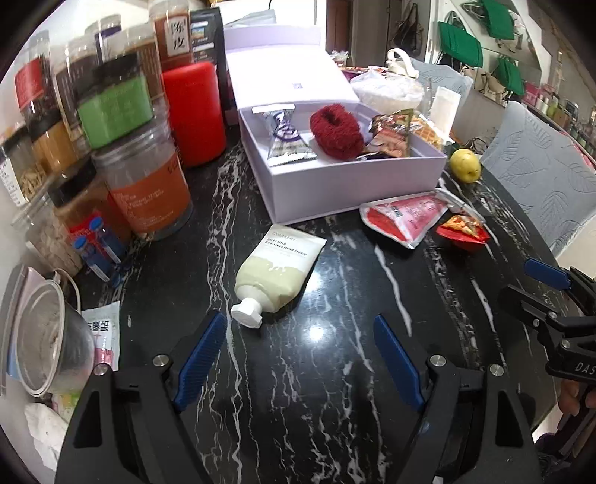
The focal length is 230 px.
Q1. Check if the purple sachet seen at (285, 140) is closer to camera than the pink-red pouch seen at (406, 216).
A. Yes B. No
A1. B

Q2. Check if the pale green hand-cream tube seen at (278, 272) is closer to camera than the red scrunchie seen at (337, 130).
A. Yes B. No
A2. A

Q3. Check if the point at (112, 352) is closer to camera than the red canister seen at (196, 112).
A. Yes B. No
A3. A

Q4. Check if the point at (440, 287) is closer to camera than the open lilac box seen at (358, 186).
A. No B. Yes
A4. B

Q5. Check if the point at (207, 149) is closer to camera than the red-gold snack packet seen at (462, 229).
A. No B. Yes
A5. A

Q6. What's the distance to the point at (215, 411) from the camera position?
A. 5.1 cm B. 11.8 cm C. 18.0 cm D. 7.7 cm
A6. B

